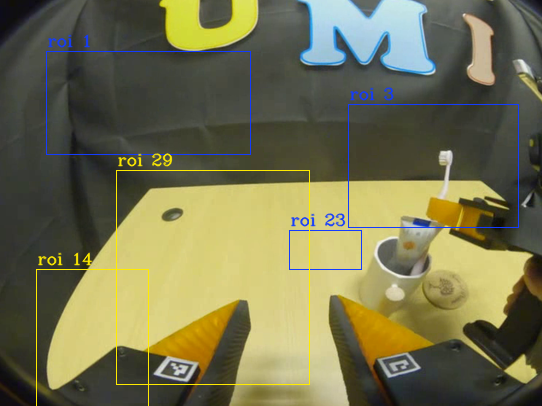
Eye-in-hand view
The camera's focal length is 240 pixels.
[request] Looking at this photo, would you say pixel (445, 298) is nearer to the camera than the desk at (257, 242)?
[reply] yes
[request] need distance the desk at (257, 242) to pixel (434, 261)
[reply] It's about 15 inches.
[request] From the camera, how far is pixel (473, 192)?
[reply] Roughly 24 inches from the viewpoint.
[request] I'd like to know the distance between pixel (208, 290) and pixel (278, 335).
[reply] About 6 inches apart.
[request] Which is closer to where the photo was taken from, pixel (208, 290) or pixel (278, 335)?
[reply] Should be pixel (278, 335).
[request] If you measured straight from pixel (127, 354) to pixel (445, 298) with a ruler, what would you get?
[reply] Close to 18 inches.
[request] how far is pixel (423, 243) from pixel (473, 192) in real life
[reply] Estimated: 26 inches.
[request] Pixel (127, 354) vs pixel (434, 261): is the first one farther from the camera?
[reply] no
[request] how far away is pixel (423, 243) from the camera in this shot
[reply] Maybe 9 inches.
